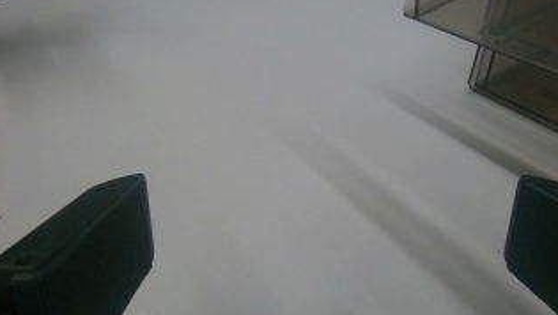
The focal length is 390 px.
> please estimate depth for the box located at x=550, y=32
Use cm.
roughly 11.7 centimetres
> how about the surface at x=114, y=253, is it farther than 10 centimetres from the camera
no
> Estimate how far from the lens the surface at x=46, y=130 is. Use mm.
roughly 247 millimetres
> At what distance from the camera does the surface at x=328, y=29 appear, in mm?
roughly 320 millimetres
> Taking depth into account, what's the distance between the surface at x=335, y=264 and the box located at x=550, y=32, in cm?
roughly 10.9 centimetres
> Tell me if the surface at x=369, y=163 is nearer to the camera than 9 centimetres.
no
